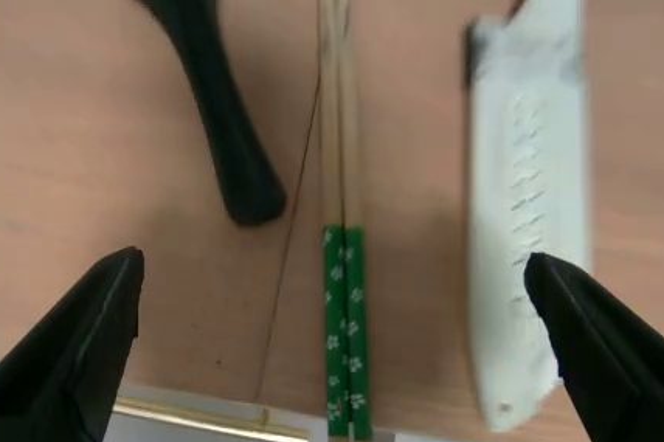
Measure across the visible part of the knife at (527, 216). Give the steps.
Physical span ≈ 4.8 cm
Opposite edges: (468, 217), (588, 215)
Span in the image = sqrt((588 - 468)^2 + (217 - 215)^2) = 120 px
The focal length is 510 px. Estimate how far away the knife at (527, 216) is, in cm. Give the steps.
Depth = focal length * physical span / span in the image = 510 * 4.8 / 120 = 20.4 cm
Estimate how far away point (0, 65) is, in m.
0.213
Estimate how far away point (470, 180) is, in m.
0.208
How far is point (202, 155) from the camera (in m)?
0.214
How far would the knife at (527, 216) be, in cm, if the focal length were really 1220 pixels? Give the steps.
Depth = focal length * physical span / span in the image = 1220 * 4.8 / 120 = 48.8 cm
